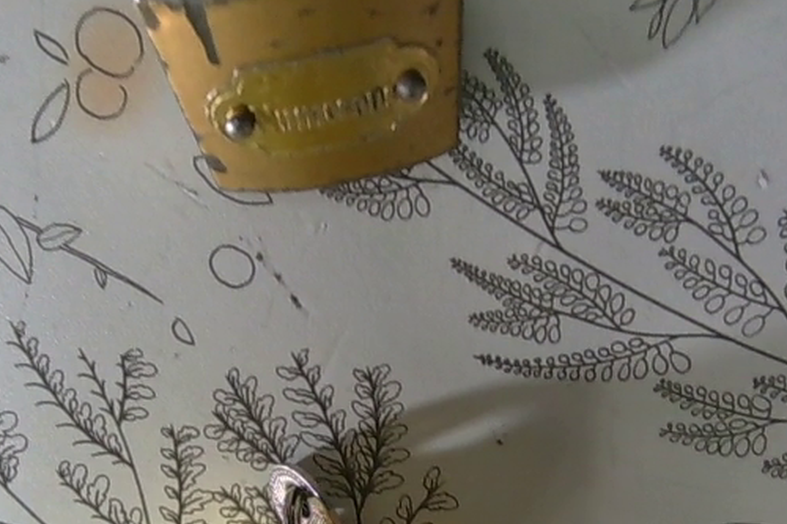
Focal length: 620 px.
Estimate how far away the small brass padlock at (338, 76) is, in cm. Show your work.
Physical size ≈ 2.9 cm
Opposite edges: (169, 76), (458, 76)
Apparent size = 458 − 169 = 289 px
Depth = focal length × physical size / apparent size = 620 × 2.9 / 289 = 6.2 cm
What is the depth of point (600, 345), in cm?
8.4
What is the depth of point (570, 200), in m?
0.080
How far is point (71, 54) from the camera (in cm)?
7.9
